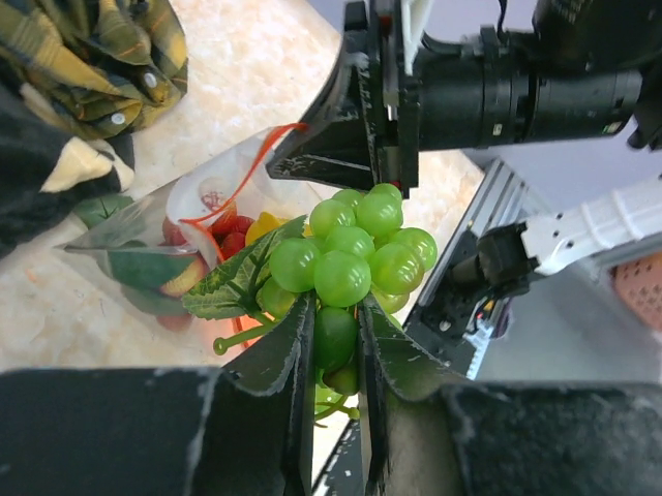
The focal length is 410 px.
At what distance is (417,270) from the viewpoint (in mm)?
144

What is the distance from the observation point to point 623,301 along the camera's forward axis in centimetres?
81.0

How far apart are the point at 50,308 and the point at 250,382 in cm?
40.3

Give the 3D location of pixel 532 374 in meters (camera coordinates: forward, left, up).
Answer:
(0.623, -0.304, -0.196)

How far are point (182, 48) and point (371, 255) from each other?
0.490m

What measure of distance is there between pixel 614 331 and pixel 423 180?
0.480m

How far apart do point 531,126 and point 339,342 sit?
160 mm

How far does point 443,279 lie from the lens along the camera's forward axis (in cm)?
60.5

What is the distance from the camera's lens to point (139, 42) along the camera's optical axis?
340 mm

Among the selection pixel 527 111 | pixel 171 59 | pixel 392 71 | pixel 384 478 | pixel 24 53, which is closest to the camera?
pixel 384 478

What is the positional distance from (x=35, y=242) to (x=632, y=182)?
2.814ft

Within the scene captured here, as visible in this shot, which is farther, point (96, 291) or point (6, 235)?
point (96, 291)

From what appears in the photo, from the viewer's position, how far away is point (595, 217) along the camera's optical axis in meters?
0.438

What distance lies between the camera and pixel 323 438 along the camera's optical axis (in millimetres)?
448

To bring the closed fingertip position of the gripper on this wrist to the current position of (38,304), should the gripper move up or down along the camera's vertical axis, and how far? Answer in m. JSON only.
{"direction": "down", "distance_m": 0.033}

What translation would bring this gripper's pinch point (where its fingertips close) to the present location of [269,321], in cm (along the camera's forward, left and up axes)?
(1.0, 2.7, -1.0)

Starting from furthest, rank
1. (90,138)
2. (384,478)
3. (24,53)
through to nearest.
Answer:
(90,138)
(24,53)
(384,478)

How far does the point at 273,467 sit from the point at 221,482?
0.024m

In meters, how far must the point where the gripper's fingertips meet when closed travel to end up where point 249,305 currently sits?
0.037

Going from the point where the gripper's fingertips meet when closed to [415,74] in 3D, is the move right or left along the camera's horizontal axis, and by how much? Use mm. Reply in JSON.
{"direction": "right", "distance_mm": 36}

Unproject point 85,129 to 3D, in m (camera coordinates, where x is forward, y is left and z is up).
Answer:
(0.380, 0.239, 0.113)

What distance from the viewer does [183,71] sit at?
0.510 m

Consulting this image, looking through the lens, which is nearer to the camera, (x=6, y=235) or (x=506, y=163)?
(x=6, y=235)

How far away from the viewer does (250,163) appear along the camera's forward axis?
10.46 inches

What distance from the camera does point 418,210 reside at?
2.120 feet

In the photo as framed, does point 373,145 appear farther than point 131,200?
No

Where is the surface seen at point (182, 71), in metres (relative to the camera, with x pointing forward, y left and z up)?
(0.507, 0.195, 0.224)
